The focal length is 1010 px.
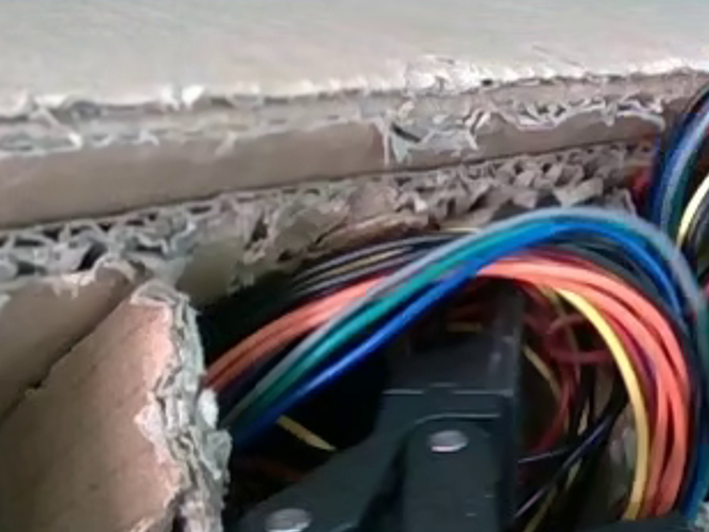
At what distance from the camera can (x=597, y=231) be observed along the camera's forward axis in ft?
0.507

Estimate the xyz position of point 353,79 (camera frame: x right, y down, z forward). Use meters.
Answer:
(0.001, -0.025, 0.138)

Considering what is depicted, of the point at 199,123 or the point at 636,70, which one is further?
the point at 636,70

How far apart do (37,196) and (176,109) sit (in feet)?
0.059

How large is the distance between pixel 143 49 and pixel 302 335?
1.76 inches

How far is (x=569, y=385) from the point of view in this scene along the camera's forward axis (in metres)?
0.164

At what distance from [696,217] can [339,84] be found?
0.221 feet

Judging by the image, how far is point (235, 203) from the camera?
137 mm

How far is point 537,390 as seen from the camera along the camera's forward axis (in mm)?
167

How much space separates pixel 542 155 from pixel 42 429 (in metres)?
0.085

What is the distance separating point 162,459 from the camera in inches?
5.08

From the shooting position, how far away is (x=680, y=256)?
0.159m

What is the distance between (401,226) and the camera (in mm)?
157

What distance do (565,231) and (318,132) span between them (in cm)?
4.4

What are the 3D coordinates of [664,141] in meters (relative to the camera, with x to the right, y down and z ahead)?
(0.055, -0.022, 0.173)

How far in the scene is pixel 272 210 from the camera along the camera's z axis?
0.140m

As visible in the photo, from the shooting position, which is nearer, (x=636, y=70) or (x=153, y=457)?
(x=153, y=457)

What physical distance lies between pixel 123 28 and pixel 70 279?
4.5 cm

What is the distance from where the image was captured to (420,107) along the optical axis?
0.143 m

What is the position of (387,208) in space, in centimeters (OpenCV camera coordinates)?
(0.6, -0.9, 15.3)
